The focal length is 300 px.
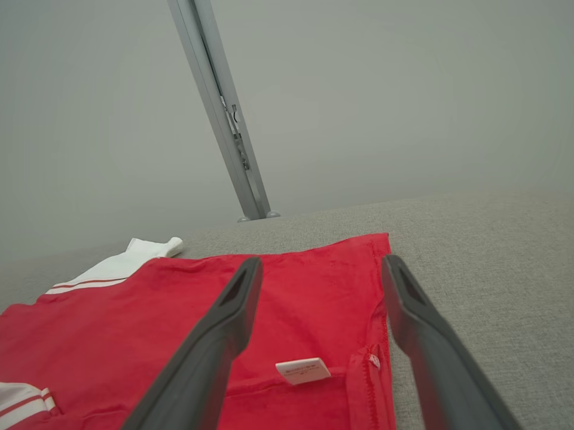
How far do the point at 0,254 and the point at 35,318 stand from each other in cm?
93.3

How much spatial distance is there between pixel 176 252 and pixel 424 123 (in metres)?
0.54

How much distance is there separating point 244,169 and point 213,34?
10.84 inches

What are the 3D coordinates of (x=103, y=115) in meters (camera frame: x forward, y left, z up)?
(0.717, 0.410, 0.222)

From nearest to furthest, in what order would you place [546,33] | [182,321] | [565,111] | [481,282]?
[481,282] < [182,321] < [546,33] < [565,111]

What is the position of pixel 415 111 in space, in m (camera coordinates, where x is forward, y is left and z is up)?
(0.605, -0.266, 0.216)

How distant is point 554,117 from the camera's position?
1.809 ft

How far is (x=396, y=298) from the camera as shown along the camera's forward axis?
0.08 meters

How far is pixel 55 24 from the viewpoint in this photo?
0.64 m

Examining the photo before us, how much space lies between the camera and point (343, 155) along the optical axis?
0.68m

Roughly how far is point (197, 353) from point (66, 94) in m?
0.84

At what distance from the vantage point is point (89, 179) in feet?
2.64

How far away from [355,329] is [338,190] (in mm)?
533

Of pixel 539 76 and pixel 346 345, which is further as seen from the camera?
pixel 539 76

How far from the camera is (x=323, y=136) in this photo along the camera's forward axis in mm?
666

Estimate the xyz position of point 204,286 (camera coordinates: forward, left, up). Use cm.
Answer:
(31.3, 8.6, -7.5)

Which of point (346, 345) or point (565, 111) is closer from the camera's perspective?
point (346, 345)

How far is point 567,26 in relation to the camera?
48.4cm

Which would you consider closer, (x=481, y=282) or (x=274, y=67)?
(x=481, y=282)

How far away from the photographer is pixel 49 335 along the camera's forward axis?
0.30 metres

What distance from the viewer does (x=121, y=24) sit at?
2.039ft

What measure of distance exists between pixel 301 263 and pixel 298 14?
49.9cm

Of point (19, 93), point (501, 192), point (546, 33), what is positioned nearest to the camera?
point (501, 192)
